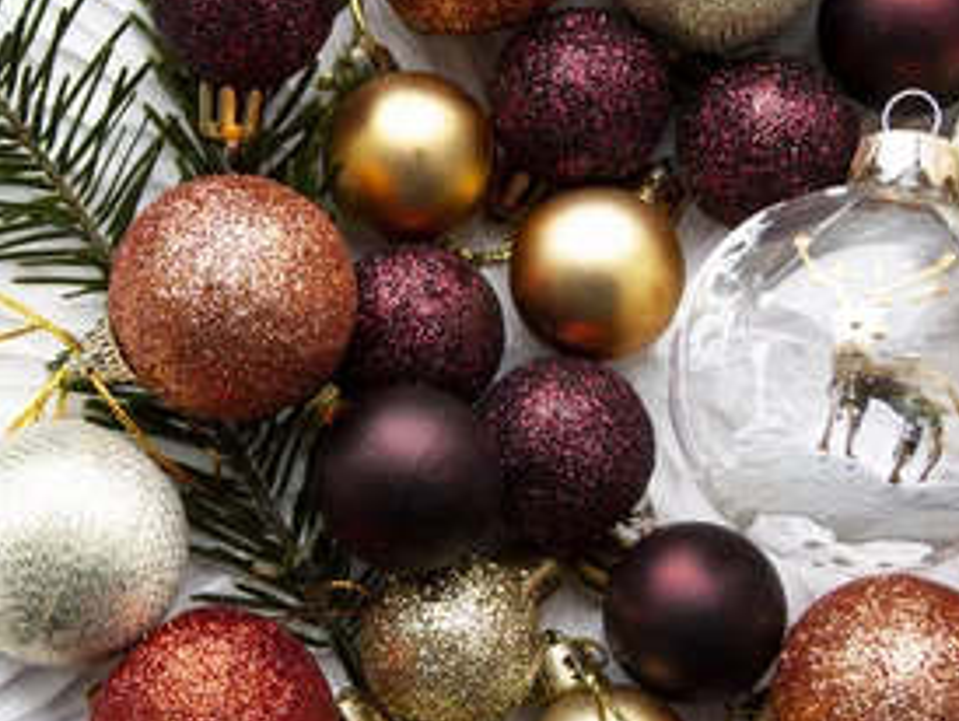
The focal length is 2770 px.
<question>How far away does the copper glitter bauble at (901, 698) sit from the point where this was shot?
[A] 43 centimeters
[B] 25 centimeters</question>
<answer>[A]</answer>
<question>Is the dark burgundy bauble at (407, 477)'s width under 7.2 centimeters?
[A] Yes
[B] No</question>
<answer>[A]</answer>
<question>How far away from the viewer does the clear glass ornament at (869, 369) sit?
[A] 83 centimeters
[B] 59 centimeters
[C] 41 centimeters
[D] 118 centimeters</question>
<answer>[C]</answer>
